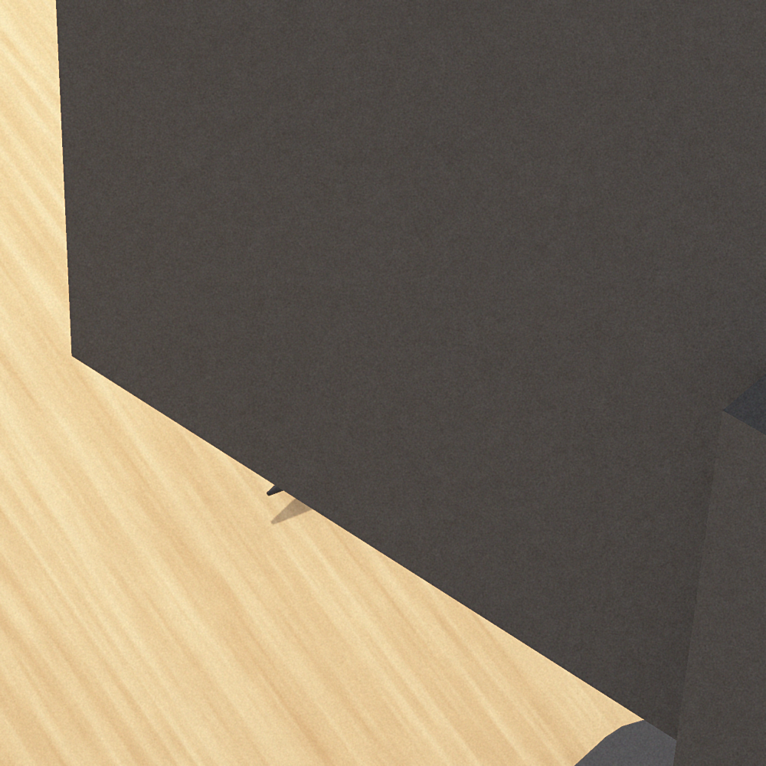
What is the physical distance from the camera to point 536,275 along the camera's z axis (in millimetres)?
943

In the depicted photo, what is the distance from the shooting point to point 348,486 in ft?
3.483

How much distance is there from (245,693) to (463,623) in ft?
0.284

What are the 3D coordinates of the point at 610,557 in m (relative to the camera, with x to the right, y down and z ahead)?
(0.069, 0.052, 0.988)

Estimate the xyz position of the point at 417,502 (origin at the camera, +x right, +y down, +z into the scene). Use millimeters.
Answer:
(11, 38, 1040)

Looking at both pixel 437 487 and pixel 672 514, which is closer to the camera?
pixel 672 514

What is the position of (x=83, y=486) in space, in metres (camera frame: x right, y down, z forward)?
(-0.114, 0.039, 1.245)

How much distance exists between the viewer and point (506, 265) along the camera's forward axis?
0.949 metres

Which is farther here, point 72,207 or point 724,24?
point 72,207

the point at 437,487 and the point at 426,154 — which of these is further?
the point at 437,487

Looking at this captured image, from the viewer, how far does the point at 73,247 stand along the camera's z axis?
109.8 cm

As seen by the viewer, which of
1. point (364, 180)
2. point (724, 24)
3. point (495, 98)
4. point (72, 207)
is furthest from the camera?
point (72, 207)

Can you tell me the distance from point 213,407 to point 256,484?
0.529 feet

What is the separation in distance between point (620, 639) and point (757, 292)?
0.533 ft

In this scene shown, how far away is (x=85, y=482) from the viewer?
1.247 m

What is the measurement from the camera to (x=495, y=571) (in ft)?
3.384

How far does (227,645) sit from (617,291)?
0.316 metres

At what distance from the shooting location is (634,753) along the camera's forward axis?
1.143 meters

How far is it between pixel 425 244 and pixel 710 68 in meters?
0.144

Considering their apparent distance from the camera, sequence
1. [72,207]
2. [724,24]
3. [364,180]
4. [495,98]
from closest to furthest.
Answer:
[724,24]
[495,98]
[364,180]
[72,207]

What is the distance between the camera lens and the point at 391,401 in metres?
1.022

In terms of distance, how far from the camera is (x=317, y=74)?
962 millimetres

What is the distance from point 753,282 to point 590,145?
5.9cm
